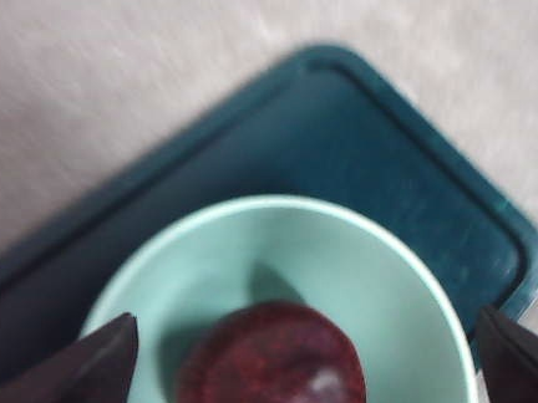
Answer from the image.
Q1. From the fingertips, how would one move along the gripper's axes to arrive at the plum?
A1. 12 mm to the left, 45 mm down and 31 mm forward

